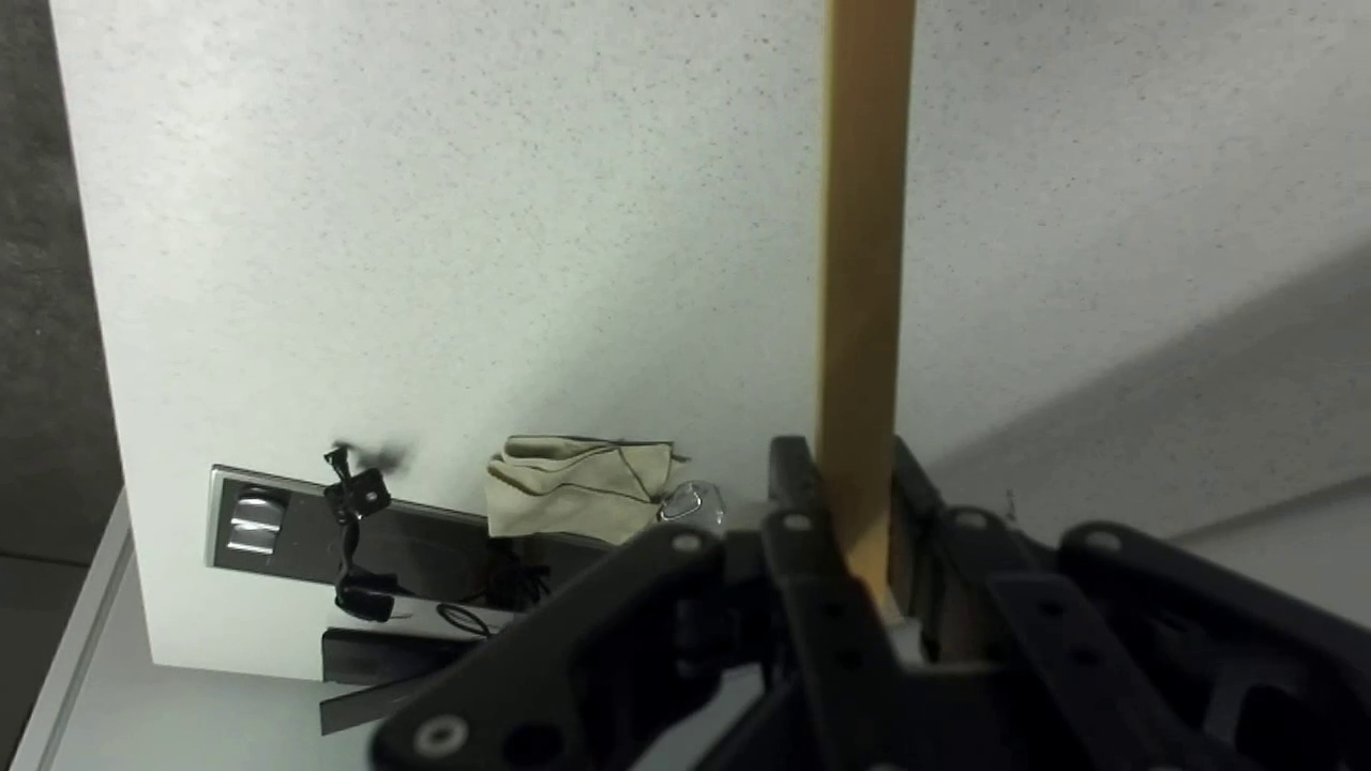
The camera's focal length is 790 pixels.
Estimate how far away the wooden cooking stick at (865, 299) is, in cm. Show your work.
Actual size ≈ 1.4 cm
Opposite edges: (820, 298), (900, 301)
Size in the image = √((900 - 820)² + (301 - 298)²) = 80 px
Depth = focal length · actual size / size in the image = 790 · 1.4 / 80 = 13.8 cm
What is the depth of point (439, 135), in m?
0.354
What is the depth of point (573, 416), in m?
0.582
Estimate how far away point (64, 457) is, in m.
2.783
